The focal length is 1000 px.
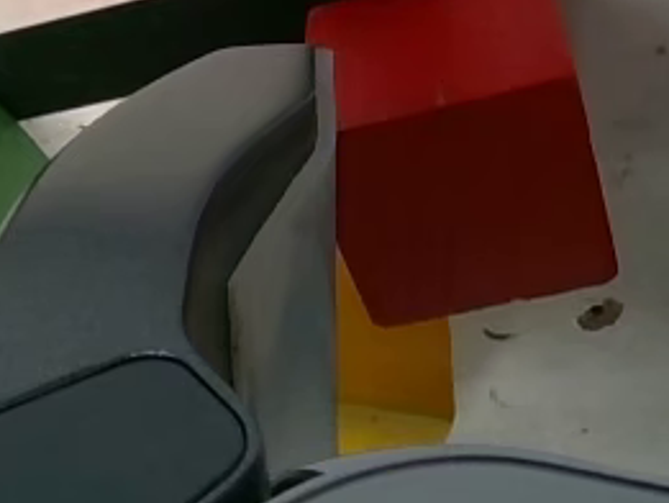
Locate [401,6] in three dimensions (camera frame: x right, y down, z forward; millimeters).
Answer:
(11, -39, 157)

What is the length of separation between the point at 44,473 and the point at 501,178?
87 mm

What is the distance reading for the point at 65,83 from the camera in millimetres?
179

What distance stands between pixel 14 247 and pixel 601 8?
11.5 centimetres

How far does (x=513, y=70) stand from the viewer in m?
0.135

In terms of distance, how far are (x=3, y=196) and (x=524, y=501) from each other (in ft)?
0.443

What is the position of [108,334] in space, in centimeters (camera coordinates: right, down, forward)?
(-1.8, 0.6, 7.8)

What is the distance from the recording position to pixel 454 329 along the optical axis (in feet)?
0.722

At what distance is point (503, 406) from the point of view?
237 millimetres

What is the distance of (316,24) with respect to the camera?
0.162m

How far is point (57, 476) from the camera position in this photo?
2.72 inches

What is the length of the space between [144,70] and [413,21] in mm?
52

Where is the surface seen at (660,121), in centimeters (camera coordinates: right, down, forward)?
(5.9, -2.4, 18.2)

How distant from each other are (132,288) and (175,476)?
1.9 centimetres

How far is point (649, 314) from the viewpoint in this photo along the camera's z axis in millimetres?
216

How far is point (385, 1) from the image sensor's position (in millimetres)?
161

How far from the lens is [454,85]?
0.448 feet

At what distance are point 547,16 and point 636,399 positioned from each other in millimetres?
120
